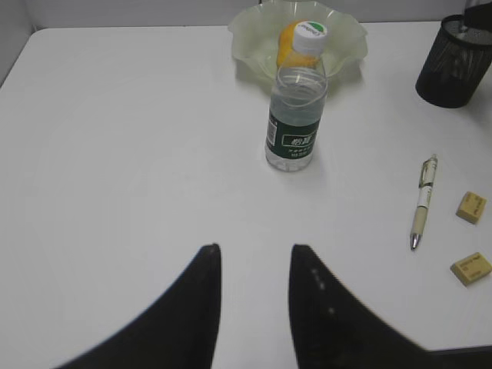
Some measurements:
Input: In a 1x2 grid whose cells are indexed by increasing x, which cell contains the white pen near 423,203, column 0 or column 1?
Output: column 1
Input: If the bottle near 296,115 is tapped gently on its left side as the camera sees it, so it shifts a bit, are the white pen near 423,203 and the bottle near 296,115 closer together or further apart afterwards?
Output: closer together
